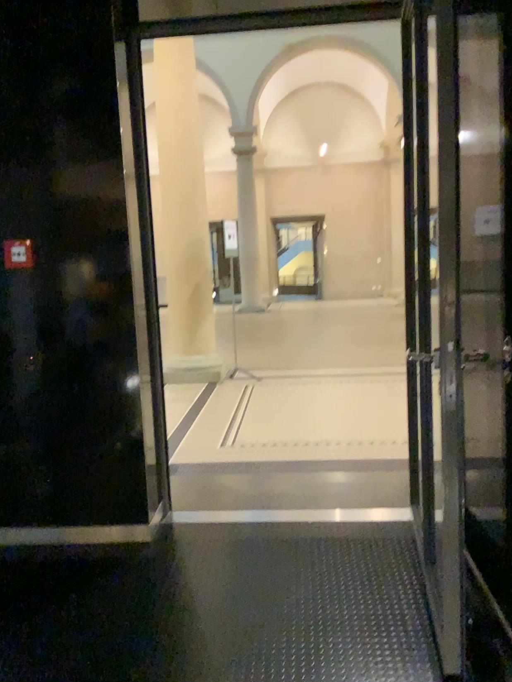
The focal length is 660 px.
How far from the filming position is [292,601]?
108 inches

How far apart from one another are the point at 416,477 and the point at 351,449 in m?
1.22

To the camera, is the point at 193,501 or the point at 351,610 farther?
the point at 193,501

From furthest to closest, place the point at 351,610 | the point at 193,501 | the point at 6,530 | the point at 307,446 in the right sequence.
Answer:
the point at 307,446 > the point at 193,501 > the point at 6,530 > the point at 351,610

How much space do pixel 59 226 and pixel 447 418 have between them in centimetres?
203

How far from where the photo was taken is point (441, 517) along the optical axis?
208cm

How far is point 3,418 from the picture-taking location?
330 cm

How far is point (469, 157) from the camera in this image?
2620 mm

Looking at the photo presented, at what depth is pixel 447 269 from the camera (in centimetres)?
198

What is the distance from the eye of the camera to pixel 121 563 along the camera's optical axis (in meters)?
3.10

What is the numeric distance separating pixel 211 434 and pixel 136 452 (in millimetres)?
1692

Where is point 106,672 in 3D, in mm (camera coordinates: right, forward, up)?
(-533, 2356, -1179)

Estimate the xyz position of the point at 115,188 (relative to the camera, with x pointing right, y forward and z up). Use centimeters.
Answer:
(-67, 313, 72)

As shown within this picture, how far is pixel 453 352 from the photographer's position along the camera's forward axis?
2023 mm

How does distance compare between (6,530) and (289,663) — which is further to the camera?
(6,530)

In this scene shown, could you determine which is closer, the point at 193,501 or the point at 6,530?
the point at 6,530

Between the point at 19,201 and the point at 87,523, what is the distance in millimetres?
1627

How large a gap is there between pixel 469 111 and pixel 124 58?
1.57 meters

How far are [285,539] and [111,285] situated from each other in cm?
151

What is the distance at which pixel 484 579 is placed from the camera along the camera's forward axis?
2709 mm

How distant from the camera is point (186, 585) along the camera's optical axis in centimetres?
288

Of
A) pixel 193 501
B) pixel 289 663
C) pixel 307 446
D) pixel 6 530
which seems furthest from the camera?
pixel 307 446

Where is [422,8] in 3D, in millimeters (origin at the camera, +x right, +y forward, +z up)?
(639, 2531, 1275)
